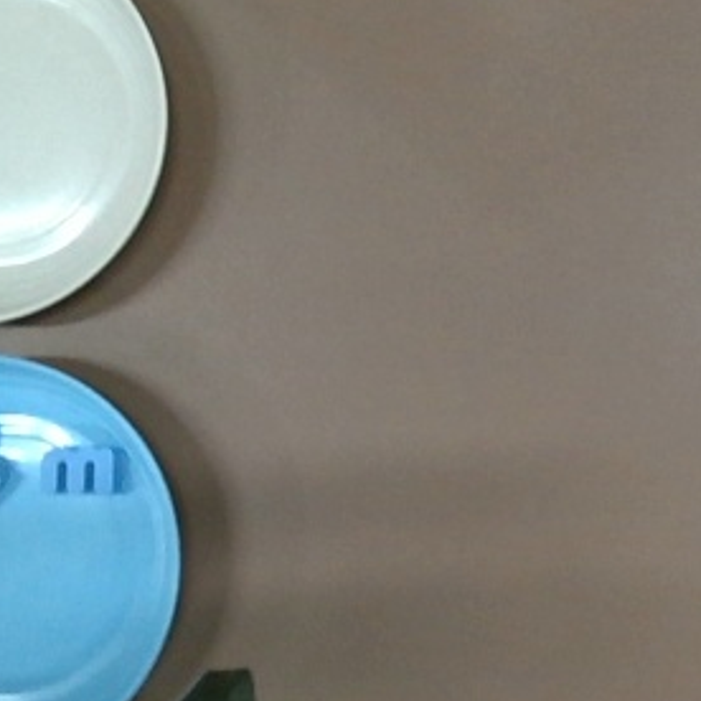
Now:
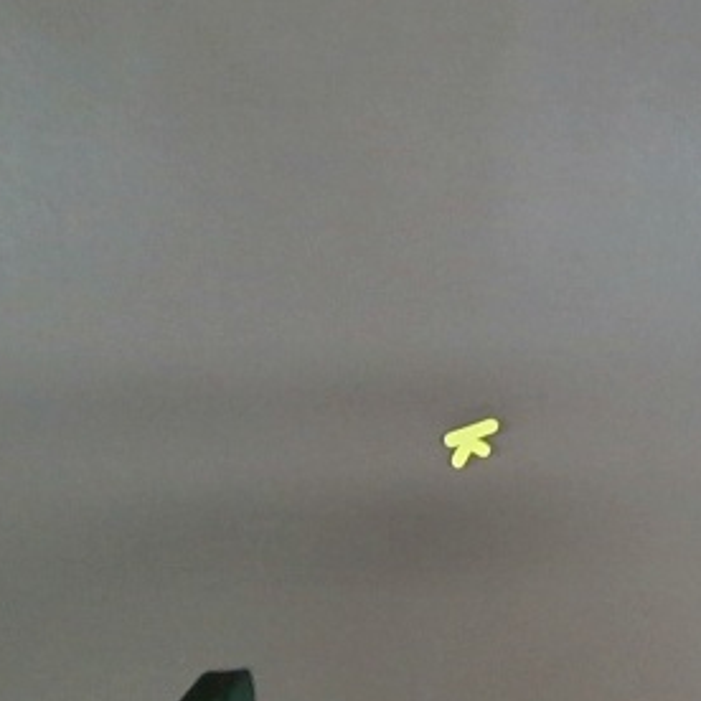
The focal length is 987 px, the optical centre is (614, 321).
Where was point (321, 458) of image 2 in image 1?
out of view
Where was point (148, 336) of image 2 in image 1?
[495, 445]
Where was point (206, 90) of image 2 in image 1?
[552, 146]
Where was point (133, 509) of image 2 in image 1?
[484, 660]
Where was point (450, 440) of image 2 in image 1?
out of view
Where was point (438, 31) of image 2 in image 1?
out of view
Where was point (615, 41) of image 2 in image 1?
out of view
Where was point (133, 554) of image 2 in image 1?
out of view
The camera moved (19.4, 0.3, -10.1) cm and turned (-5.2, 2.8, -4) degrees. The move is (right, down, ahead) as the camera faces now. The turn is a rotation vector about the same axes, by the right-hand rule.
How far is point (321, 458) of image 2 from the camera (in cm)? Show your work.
In image 1: out of view, so can't triangulate
Estimated depth ~ 59.2 cm
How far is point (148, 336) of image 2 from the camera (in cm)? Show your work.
In image 1: (495, 445)
Lens distortion: small
Corrected for the turn = (495, 445) rotated by (5.2, -2.8, 4) degrees = (441, 345)
Shift in x = 441 - 148 = 293 px
Pixels from centre = 441 - 614 = -173 px
Depth = (focal length * move right - pixels from centre * move ahead) / shift = (987 * 19.4 - (-173) * (-10.1)) / 293 = (19147.8 - 1747.3) / 293 = 17400.5 / 293 = 59.4 cm
